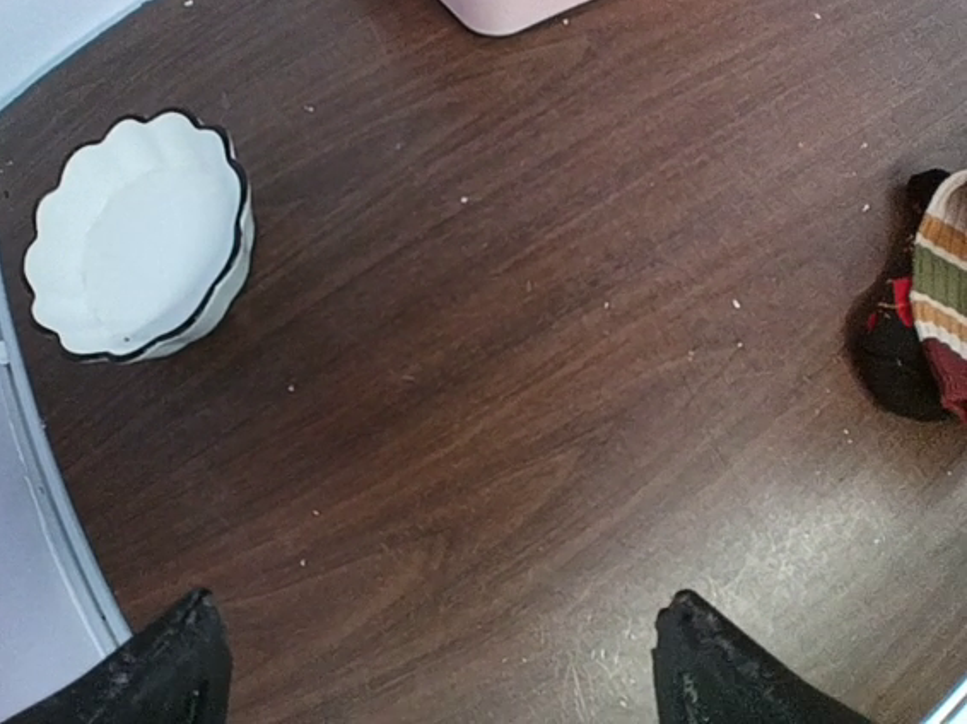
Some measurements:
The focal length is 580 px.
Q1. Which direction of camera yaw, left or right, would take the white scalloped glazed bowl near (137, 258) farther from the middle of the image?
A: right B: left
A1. A: right

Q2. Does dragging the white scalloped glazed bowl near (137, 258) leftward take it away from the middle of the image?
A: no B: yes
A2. B: yes

